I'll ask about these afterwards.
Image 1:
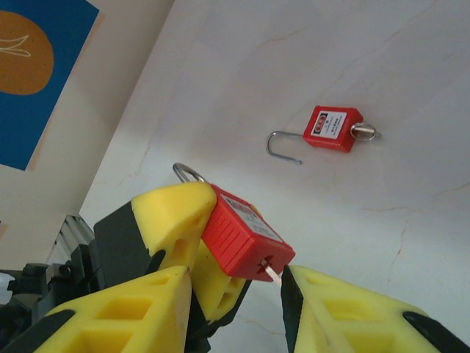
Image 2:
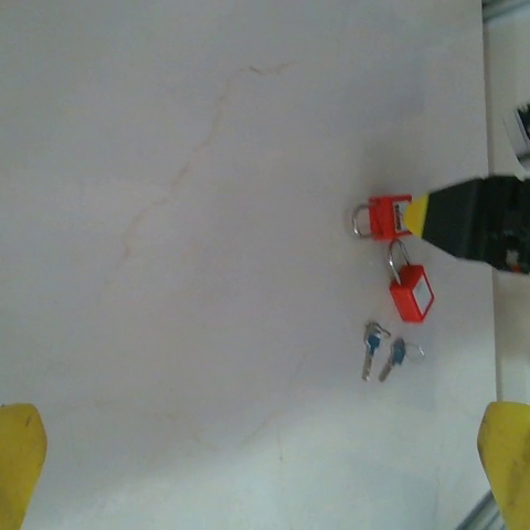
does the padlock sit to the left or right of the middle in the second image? right
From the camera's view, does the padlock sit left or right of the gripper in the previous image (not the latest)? right
